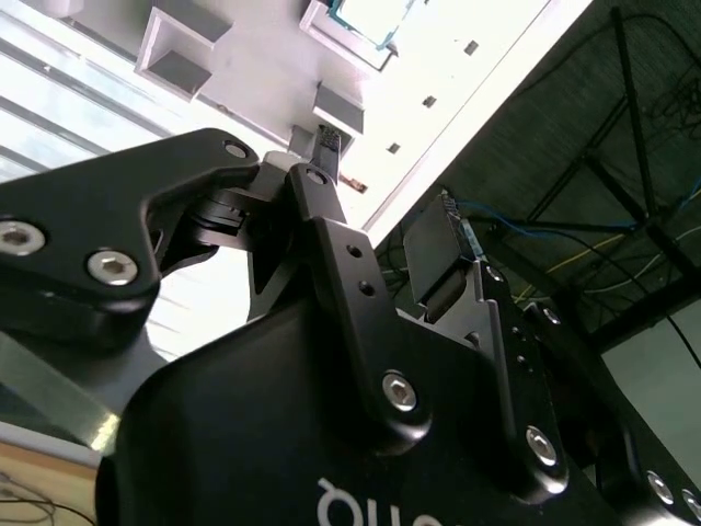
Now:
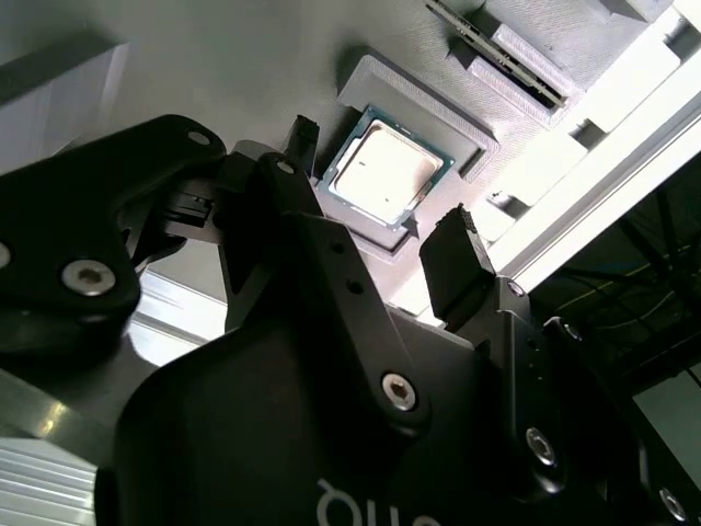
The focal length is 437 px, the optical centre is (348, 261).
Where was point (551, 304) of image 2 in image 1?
[541, 264]
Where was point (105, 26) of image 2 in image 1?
out of view
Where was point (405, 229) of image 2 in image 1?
[389, 51]
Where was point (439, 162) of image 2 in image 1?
out of view
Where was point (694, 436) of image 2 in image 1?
[670, 381]
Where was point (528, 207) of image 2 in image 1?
[478, 46]
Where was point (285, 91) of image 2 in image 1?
out of view
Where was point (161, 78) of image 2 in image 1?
out of view
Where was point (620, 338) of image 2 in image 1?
[608, 301]
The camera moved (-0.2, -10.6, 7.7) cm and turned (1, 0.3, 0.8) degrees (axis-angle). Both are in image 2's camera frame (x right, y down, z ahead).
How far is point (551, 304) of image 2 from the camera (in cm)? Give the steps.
Same point in image 1: (541, 264)
Lens distortion: small
Corrected for the turn = (541, 264) rotated by (-1, -0.3, -0.8) degrees = (538, 269)
Shift in y = 269 - 304 = -35 px
Pixels from centre = 269 - 261 = 8 px
Depth = (focal length * move down - pixels from centre * move ahead) / shift = (437 * (-10.6) - 8 * 7.7) / (-35) = (-4632.2 - 61.6) / (-35) = -4693.8 / (-35) = 134.1 cm
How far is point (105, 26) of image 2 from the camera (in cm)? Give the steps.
Same point in image 1: out of view, so can't triangulate
Depth by eye ≈ 14.0 cm
